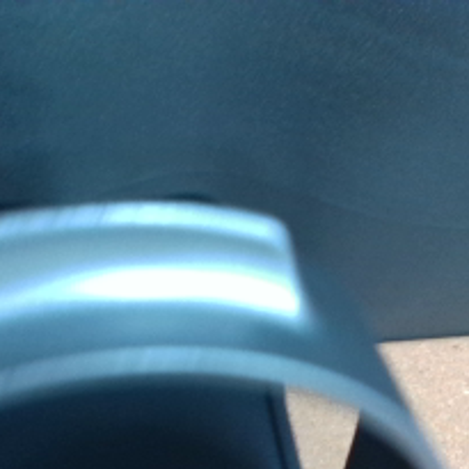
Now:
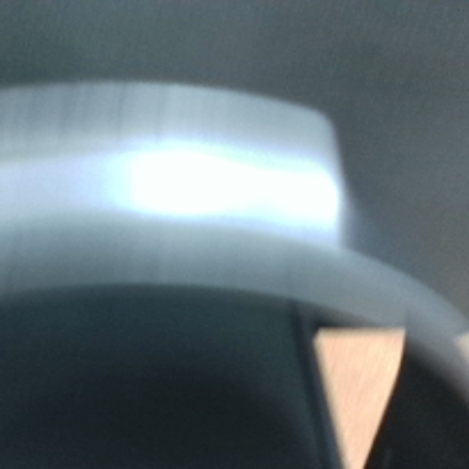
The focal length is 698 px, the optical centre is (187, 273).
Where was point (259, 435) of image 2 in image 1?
out of view
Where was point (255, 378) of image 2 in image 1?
[222, 430]
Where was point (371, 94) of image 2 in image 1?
[323, 121]
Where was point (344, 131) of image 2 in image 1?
[299, 156]
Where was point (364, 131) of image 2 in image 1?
[319, 155]
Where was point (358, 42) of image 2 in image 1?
[307, 72]
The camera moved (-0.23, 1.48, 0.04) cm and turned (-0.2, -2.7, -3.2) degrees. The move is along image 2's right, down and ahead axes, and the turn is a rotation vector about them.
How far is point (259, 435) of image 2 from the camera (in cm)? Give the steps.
In image 1: out of view, so can't triangulate
Depth ~ 18.9 cm
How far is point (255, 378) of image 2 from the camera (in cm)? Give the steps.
In image 1: (222, 430)
Lens distortion: small
Without the rotation = (222, 430) rotated by (0.2, 2.7, 3.2) degrees = (246, 431)
Disparity in y = 431 - 378 = 53 px
Pixels from centre = 431 - 273 = 158 px
Depth = (focal length * move down - pixels from centre * move ahead) / disparity = (698 * 1.48 - 158 * 0.04) / 53 = (1033.04 - 6.32) / 53 = 1026.72 / 53 = 19.4 cm
